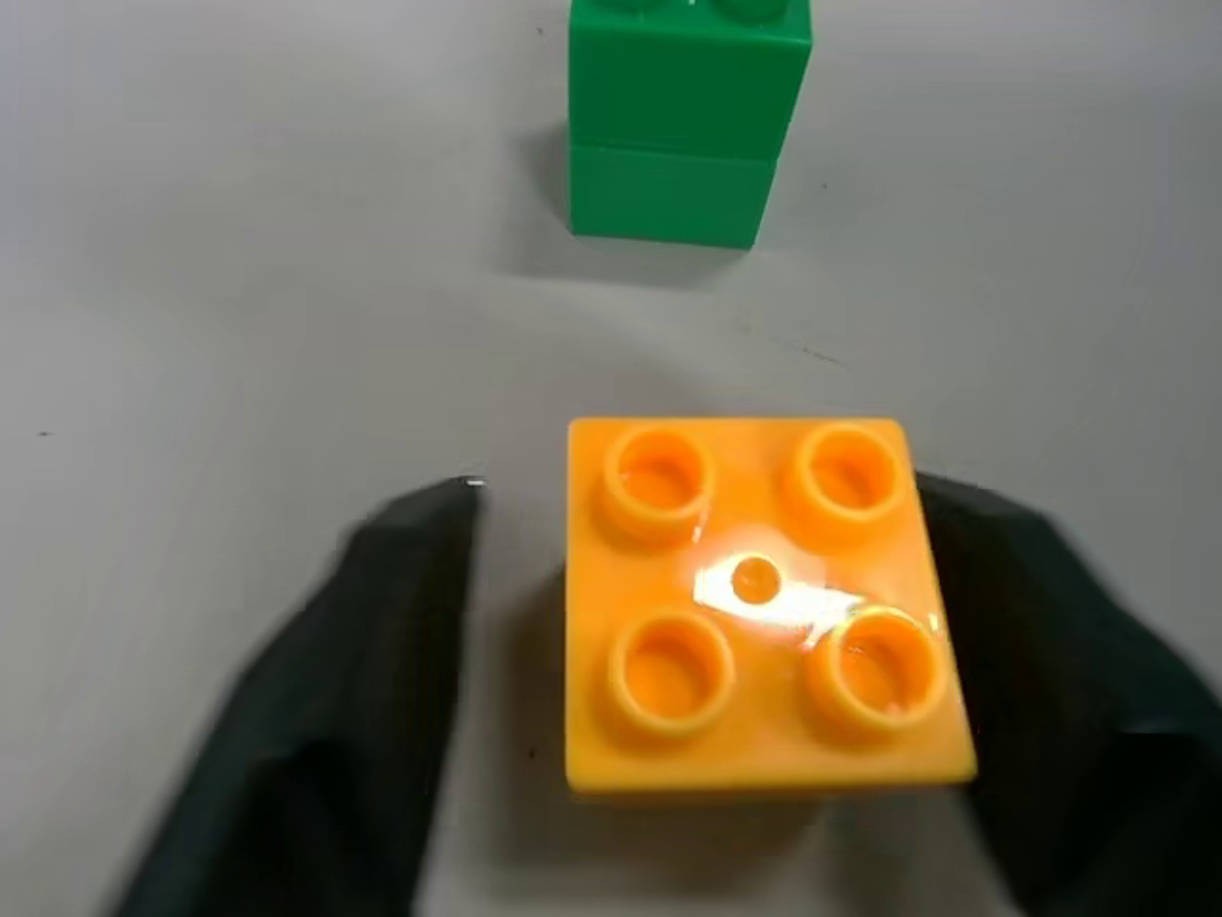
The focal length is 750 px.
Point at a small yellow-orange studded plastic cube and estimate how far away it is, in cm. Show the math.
Pixel: (757, 635)
Edges: (568, 606), (940, 606)
Span in the image = 940 - 568 = 372 px
Actual span ≈ 3.7 cm
Depth = focal length * actual span / span in the image = 750 * 3.7 / 372 = 7.5 cm
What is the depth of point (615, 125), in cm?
11.1
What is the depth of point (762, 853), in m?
0.083
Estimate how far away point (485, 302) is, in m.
0.125
